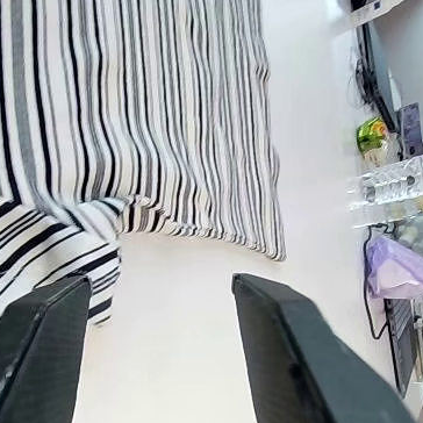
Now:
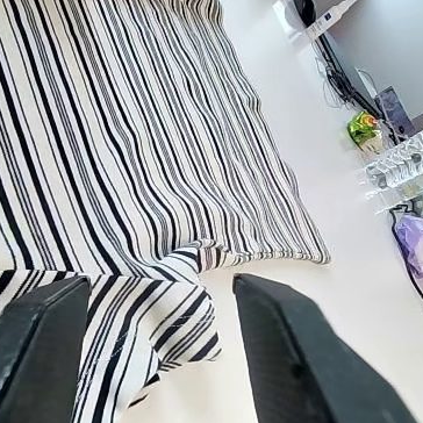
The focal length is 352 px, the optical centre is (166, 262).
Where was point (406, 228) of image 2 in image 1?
[377, 247]
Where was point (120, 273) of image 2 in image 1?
[20, 202]
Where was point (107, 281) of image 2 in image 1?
[1, 206]
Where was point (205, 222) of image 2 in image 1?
[154, 179]
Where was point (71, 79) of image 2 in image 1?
out of view
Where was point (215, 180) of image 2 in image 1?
[186, 139]
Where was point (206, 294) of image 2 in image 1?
[116, 255]
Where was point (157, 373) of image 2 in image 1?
hidden
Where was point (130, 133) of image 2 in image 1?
[98, 51]
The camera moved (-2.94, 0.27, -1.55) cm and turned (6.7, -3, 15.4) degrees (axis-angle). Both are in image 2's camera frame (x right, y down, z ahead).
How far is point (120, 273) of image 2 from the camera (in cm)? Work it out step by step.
In image 1: (20, 202)
Lens distortion: small
With the camera's turn undone = (20, 202) rotated by (-6.7, 3, -15.4) degrees = (37, 281)
Disparity in x = 37 − 120 = -83 px
Pixels from centre = 37 − 166 = -129 px
Depth = (focal length × move right − pixels from centre × move ahead) ÷ disparity = (352 × (-2.94) − (-129) × (-1.55)) ÷ (-83) = (-1034.88 − 199.95) ÷ (-83) = -1234.83 ÷ (-83) = 14.9 cm
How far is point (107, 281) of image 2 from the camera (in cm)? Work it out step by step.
In image 1: (1, 206)
Lens distortion: small
With the camera's turn undone = (1, 206) rotated by (-6.7, 3, -15.4) degrees = (20, 290)
Disparity in x = 20 − 107 = -87 px
Pixels from centre = 20 − 166 = -146 px
Depth = (focal length × move right − pixels from centre × move ahead) ÷ disparity = (352 × (-2.94) − (-146) × (-1.55)) ÷ (-87) = (-1034.88 − 226.3) ÷ (-87) = -1261.18 ÷ (-87) = 14.5 cm
